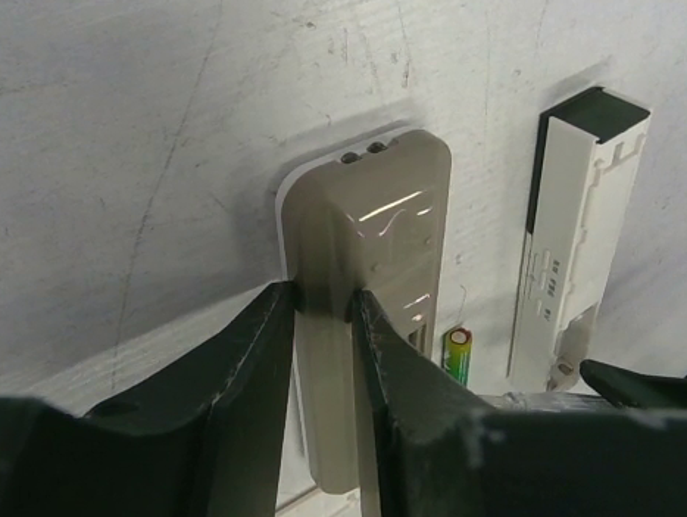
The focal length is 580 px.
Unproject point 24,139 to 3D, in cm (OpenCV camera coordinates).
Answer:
(-5.7, -2.1, 10.1)

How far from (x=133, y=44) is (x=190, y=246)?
0.048 m

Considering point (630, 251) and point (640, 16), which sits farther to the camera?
point (630, 251)

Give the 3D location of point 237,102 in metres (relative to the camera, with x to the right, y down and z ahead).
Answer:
(-0.023, -0.033, 0.122)

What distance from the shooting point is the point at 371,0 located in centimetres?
12.6

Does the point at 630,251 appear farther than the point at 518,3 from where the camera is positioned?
Yes

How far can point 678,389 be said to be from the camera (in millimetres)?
248

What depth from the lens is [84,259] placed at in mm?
122

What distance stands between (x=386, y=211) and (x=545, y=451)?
0.362 feet

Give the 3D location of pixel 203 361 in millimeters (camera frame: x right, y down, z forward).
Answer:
(-23, 17, 95)

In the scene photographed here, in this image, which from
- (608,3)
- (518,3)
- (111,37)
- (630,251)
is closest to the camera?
(111,37)

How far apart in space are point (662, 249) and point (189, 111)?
293mm

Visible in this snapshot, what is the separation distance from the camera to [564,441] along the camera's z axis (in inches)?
1.30

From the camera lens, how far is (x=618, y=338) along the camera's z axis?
359 millimetres

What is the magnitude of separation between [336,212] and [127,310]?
5.4 cm

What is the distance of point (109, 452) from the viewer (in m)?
0.044

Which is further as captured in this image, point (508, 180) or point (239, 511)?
point (508, 180)

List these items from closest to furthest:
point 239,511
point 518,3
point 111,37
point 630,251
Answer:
point 239,511 < point 111,37 < point 518,3 < point 630,251

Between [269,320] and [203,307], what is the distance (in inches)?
1.46

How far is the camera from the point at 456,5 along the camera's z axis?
14.1cm

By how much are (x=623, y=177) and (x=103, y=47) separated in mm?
165

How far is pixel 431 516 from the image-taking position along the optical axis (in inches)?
1.50

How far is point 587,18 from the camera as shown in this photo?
173 mm
